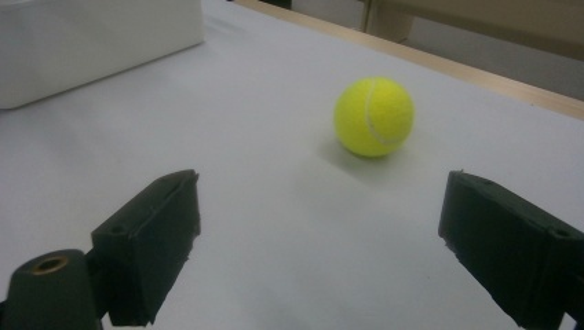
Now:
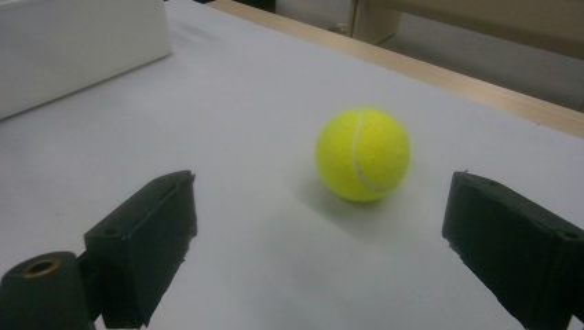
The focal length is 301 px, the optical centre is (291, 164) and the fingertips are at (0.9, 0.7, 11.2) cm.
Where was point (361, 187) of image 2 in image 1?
[372, 140]
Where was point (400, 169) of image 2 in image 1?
[405, 125]
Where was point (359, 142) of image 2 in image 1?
[371, 101]
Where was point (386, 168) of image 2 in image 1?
[393, 123]
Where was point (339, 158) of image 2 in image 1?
[354, 115]
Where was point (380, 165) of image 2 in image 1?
[389, 120]
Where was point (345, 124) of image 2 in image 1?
[359, 88]
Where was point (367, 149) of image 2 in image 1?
[377, 106]
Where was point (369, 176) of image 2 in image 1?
[379, 130]
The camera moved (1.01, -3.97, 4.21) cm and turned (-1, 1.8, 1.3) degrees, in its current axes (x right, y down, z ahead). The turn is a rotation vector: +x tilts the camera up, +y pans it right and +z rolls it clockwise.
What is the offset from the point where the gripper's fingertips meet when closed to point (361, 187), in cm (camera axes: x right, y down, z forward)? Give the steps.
Same point in image 1: (372, 140)
Lens distortion: small
Without the rotation = (372, 140) rotated by (1, -1.8, -1.3) degrees = (361, 133)
Parallax in y = 133 - 187 = -54 px
Pixels from centre = 133 - 164 = -31 px
Depth = (focal length · move down - pixels from centre · move ahead) / parallax = (301 · (-3.97) - (-31) · 4.21) / (-54) = (-1194.97 - (-130.51)) / (-54) = -1064.46 / (-54) = 19.7 cm
Right of the camera = (x - centre x) · depth / focal length = (361 - 291) · 19.7 / 301 = 4.6 cm
Down from the camera = (y - centre y) · depth / focal length = (187 - 164) · 19.7 / 301 = 1.5 cm
Offset = (right, down, depth) - fingertips = (4.6, 1.5, 19.7) - (0.9, 0.7, 11.2) = (3.7, 0.8, 8.5) cm
If I closed now, would that point be between the fingertips? no
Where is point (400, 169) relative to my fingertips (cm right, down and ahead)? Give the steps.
Same point in image 1: (405, 125)
Lens distortion: small
Without the rotation = (405, 125) rotated by (1, -1.8, -1.3) degrees = (394, 118)
Parallax in y = 118 - 169 = -51 px
Pixels from centre = 118 - 164 = -46 px
Depth = (focal length · move down - pixels from centre · move ahead) / parallax = (301 · (-3.97) - (-46) · 4.21) / (-51) = (-1194.97 - (-193.66)) / (-51) = -1001.31 / (-51) = 19.6 cm
Right of the camera = (x - centre x) · depth / focal length = (400 - 291) · 19.6 / 301 = 7.1 cm
Down from the camera = (y - centre y) · depth / focal length = (169 - 164) · 19.6 / 301 = 0.3 cm
Offset = (right, down, depth) - fingertips = (7.1, 0.3, 19.6) - (0.9, 0.7, 11.2) = (6.2, -0.4, 8.4) cm
If I closed now, would that point be between the fingertips? no
